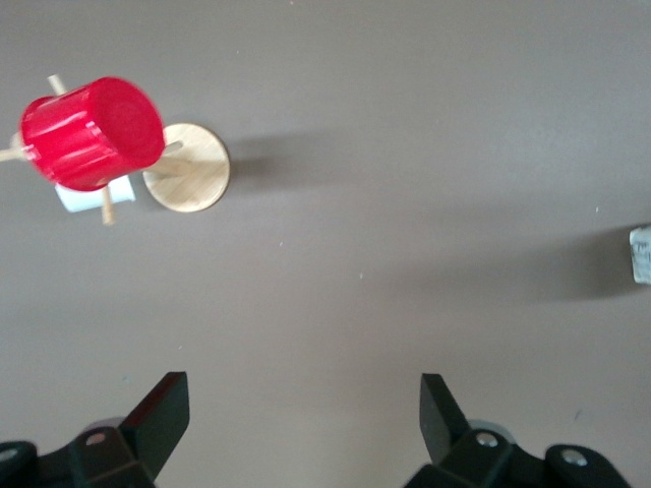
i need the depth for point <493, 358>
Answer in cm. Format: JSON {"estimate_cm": 58.5}
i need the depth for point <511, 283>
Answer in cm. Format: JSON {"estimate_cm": 56.7}
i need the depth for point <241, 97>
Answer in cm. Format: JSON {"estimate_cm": 55.1}
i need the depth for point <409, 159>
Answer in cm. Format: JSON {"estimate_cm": 55.0}
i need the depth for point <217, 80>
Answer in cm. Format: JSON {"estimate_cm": 54.9}
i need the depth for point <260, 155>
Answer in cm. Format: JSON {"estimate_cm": 56.1}
